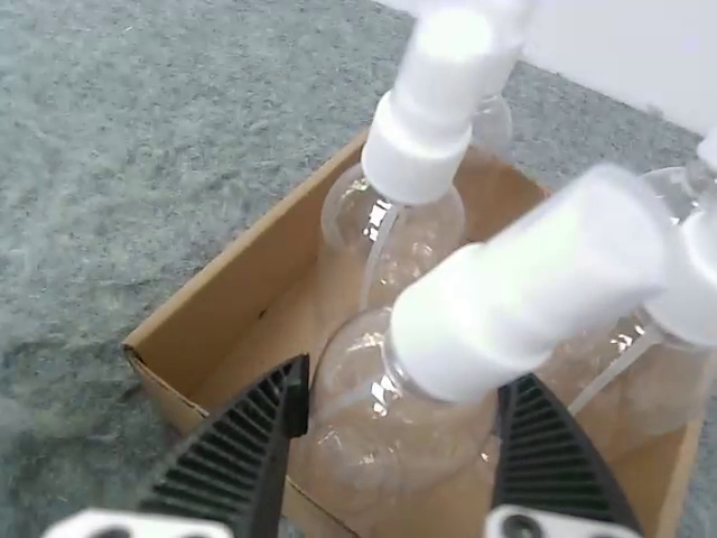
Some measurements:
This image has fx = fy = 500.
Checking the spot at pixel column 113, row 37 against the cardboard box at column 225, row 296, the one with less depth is the cardboard box at column 225, row 296.
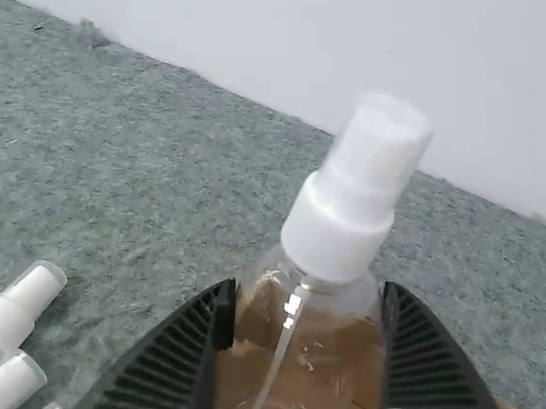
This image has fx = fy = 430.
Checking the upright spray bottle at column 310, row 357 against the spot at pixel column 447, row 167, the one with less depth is the upright spray bottle at column 310, row 357.
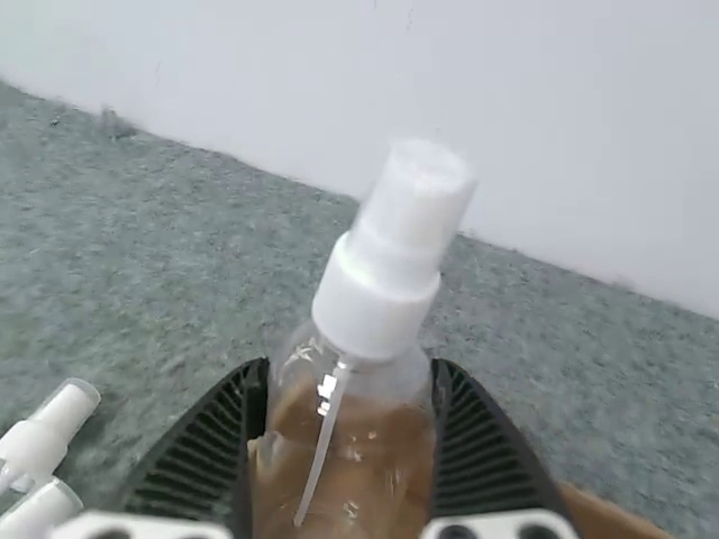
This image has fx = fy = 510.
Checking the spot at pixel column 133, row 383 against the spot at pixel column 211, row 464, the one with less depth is the spot at pixel column 211, row 464.
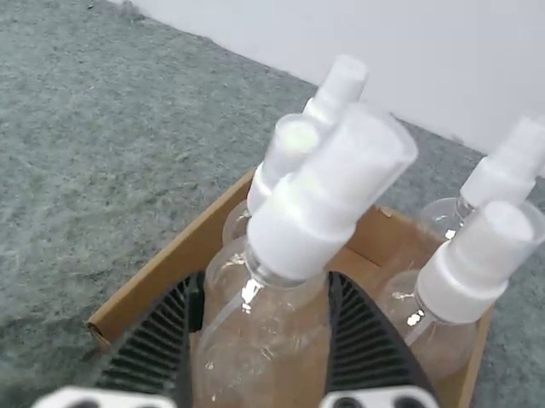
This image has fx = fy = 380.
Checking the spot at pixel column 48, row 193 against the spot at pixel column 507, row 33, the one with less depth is the spot at pixel column 48, row 193.
